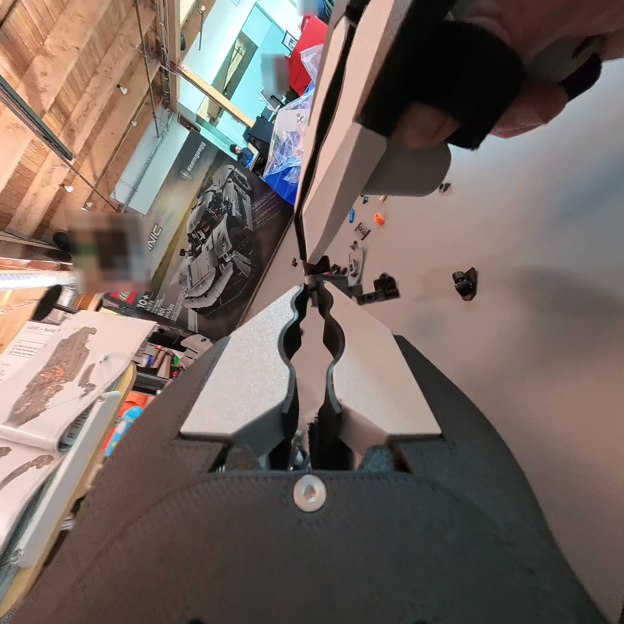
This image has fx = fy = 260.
- range offset the printed set box @ (209, 243) behind the spot at pixel (435, 12): 50 cm
- the spot at pixel (12, 418) depth (from camera): 39 cm
- the spot at pixel (190, 202)-to-spot at pixel (241, 11) depth gap: 440 cm
- camera depth of the spot at pixel (60, 485): 35 cm
- the spot at pixel (331, 238) camera range: 12 cm
- the spot at pixel (241, 11) → the spot at pixel (60, 485) length: 756 cm
- the spot at pixel (190, 202) distance from the printed set box @ (209, 243): 9 cm
